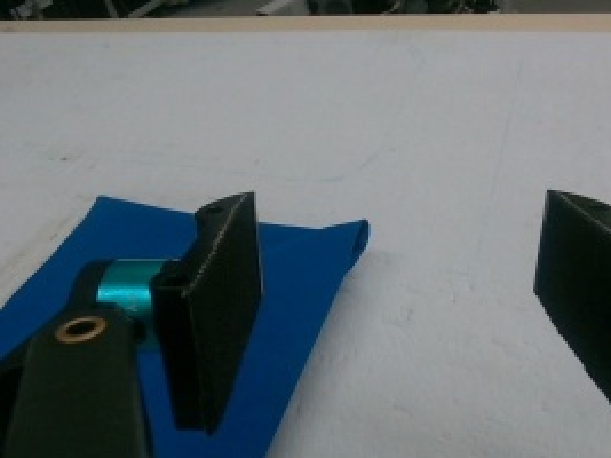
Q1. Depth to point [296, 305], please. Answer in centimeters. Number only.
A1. 21.4

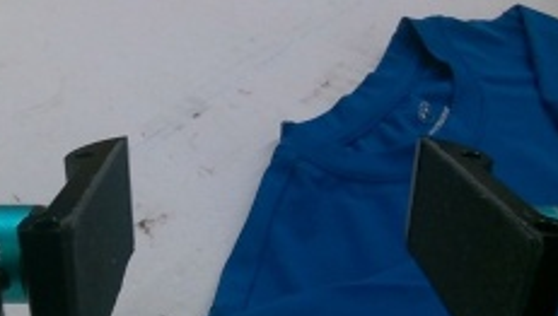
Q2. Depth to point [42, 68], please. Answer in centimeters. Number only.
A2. 28.7

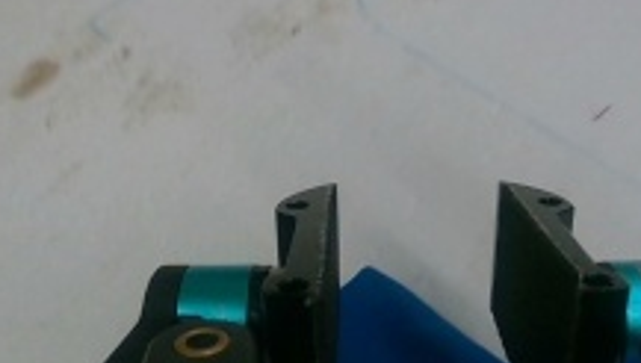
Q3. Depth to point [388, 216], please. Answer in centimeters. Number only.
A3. 14.8

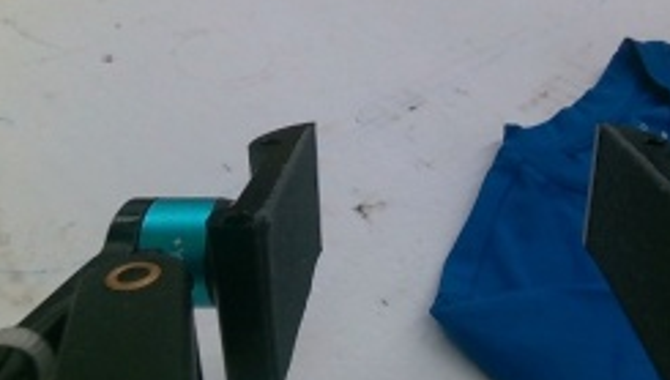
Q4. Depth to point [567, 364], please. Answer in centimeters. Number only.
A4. 17.6

